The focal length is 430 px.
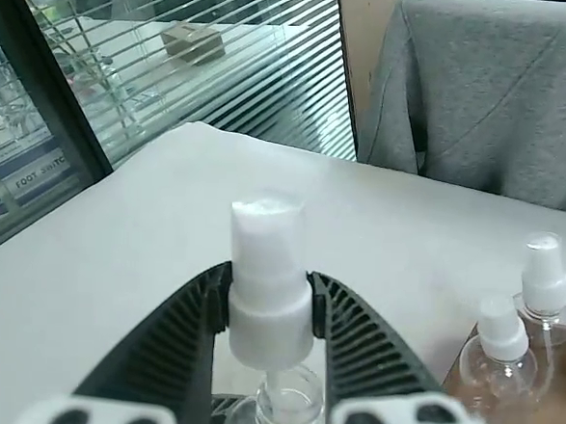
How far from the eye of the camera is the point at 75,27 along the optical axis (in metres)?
0.707

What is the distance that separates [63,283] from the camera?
1.709 ft

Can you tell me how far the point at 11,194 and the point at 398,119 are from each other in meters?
0.596

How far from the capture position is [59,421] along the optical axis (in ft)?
0.236

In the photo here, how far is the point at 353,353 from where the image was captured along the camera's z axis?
0.095 m

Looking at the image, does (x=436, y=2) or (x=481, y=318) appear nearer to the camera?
(x=481, y=318)

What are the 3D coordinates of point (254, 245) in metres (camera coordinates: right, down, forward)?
(-0.008, 0.009, 0.112)

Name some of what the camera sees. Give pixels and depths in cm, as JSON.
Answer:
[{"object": "grey chair", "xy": [491, 92], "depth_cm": 44.0}]

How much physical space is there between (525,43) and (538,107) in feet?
0.201

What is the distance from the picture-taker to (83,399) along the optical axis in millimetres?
77

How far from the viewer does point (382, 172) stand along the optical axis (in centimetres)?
57.2

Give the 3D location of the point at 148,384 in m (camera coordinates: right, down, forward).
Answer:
(-0.027, 0.034, 0.086)

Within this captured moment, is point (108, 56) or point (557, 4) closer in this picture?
point (557, 4)

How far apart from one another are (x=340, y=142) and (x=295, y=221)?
131.8 centimetres

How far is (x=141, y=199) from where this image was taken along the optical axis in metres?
0.627

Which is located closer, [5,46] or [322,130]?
[5,46]

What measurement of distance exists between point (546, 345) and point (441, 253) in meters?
0.192

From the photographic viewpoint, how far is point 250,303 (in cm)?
11.9
